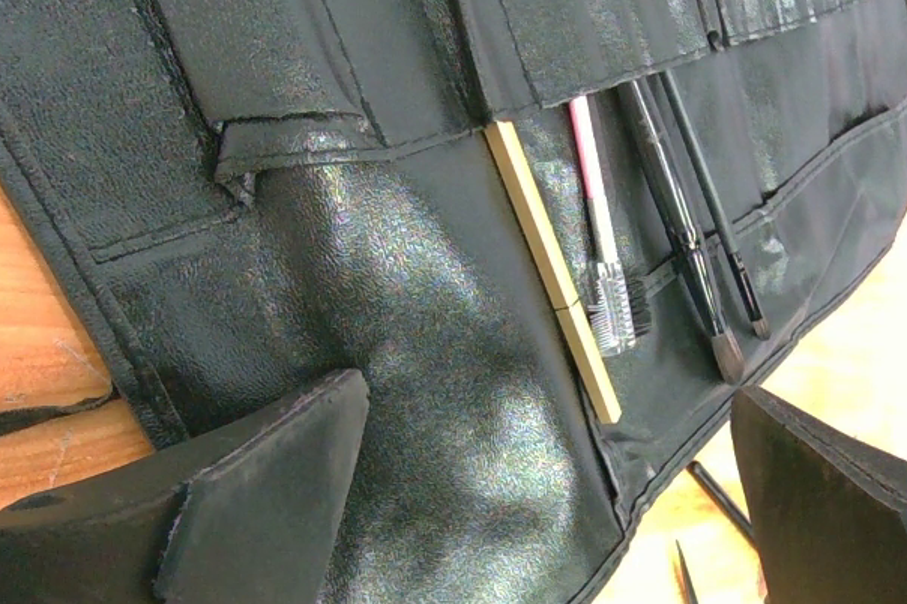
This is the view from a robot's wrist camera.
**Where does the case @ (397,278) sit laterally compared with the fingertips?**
3.6 centimeters to the left

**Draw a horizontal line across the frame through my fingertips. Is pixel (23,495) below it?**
yes

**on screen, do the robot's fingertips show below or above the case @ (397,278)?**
below

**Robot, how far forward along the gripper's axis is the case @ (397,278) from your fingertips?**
2.5 centimeters

